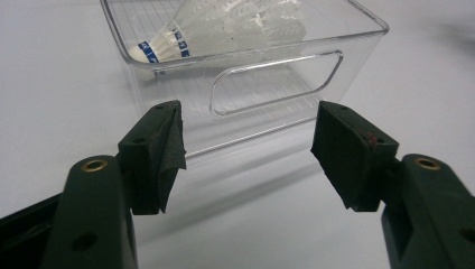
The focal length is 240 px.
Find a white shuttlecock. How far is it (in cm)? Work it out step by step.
Position in the image: (215, 26)
Edges: (157, 33), (301, 13)
Size in the image = √((301 − 157)² + (33 − 13)²) = 145 px
Physical size ≈ 11.4 cm
Depth = focal length × physical size / size in the image = 240 × 11.4 / 145 = 18.9 cm
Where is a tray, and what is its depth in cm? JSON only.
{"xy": [250, 92], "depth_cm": 21.0}
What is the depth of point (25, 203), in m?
0.13
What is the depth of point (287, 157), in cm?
17.4
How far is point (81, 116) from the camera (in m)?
0.17
